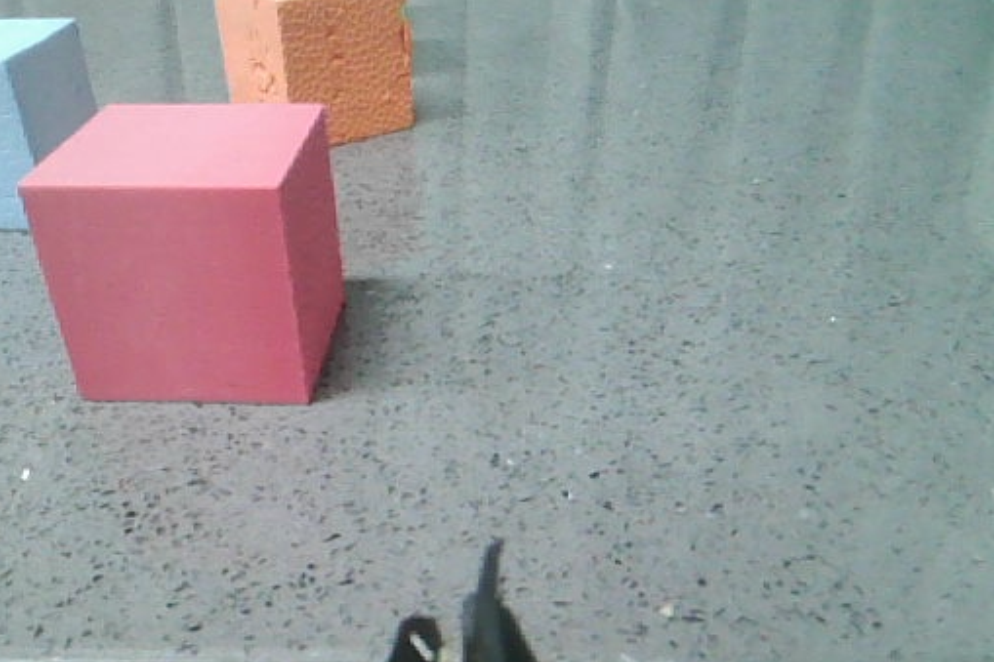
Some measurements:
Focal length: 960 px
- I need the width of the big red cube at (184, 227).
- Around 80mm.
